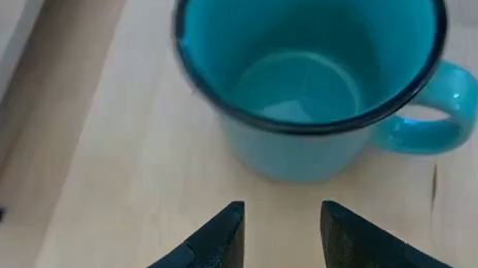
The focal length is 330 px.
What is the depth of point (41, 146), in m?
0.232
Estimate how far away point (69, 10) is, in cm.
27.4
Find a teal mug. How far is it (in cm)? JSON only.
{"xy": [310, 43], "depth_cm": 20.2}
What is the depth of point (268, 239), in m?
0.200
